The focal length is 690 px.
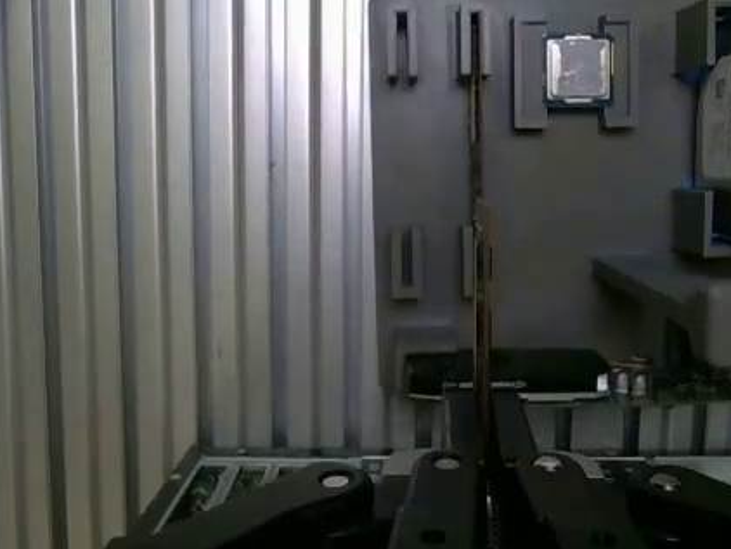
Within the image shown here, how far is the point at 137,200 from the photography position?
0.368m

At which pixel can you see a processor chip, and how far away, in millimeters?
(579,68), 329 millimeters

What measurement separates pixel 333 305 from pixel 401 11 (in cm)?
15.6

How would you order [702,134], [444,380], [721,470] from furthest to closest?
[721,470]
[702,134]
[444,380]

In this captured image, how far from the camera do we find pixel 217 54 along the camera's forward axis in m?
0.354

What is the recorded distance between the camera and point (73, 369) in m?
0.384

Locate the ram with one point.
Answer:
[478,307]

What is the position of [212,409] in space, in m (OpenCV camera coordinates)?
(-0.082, 0.073, 0.385)

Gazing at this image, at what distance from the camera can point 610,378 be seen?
0.299 m

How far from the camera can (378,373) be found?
0.378 m

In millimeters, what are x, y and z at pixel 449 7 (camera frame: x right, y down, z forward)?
(43, -136, 338)

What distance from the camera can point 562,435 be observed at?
380 mm

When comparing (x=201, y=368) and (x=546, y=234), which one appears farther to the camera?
(x=201, y=368)

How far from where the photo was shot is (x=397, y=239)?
1.148 feet

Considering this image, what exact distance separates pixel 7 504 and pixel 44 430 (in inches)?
1.86

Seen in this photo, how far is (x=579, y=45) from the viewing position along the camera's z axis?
1.073 ft

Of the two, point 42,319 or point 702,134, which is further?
point 42,319

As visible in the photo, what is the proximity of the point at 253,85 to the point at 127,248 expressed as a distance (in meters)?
0.108

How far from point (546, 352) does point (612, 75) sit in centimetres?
14.3
